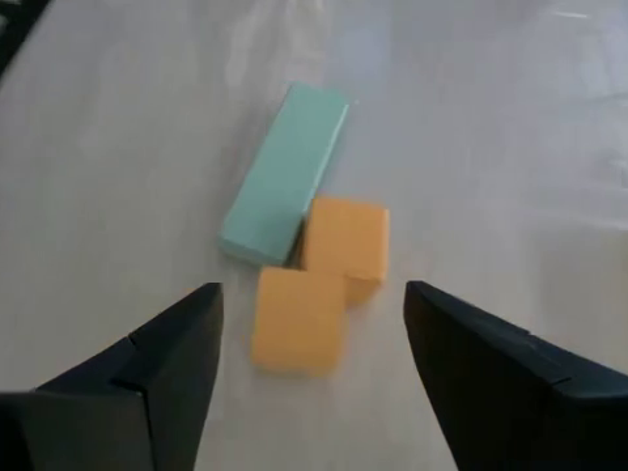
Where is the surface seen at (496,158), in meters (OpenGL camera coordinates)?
(0.088, 0.037, -0.213)

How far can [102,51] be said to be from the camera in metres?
0.209

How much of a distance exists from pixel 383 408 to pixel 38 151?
18.0 centimetres

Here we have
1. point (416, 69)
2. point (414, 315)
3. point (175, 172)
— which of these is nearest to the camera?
point (414, 315)

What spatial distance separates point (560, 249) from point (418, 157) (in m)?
0.075

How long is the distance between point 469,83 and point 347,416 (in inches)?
7.11

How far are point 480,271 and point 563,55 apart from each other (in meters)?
0.154

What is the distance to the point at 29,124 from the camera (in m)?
0.185

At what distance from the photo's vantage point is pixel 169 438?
0.215 ft

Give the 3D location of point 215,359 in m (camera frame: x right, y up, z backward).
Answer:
(-0.021, -0.027, -0.091)

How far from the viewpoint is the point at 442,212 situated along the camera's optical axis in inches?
7.68

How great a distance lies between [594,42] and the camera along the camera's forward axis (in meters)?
0.261

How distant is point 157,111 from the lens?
19.8 centimetres

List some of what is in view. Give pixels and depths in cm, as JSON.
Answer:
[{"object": "long teal-green rectangular bar", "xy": [285, 173], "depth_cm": 17.3}]

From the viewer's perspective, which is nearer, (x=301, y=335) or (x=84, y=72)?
(x=301, y=335)

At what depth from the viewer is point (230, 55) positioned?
0.219 m

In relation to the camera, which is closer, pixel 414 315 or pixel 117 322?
pixel 414 315

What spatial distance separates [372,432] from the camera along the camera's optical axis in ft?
0.500
